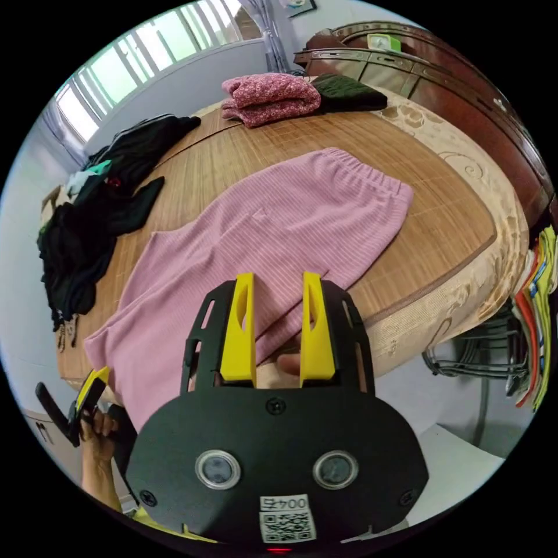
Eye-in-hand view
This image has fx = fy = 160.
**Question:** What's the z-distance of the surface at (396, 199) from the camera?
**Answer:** Approximately 17.5 centimetres.

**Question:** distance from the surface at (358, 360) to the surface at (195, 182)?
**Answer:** Best guess: 41.6 centimetres.

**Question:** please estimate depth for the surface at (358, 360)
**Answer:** Approximately 6.4 centimetres.

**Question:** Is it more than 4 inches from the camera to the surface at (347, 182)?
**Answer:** yes

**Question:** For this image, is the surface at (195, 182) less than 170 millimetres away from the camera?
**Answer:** no

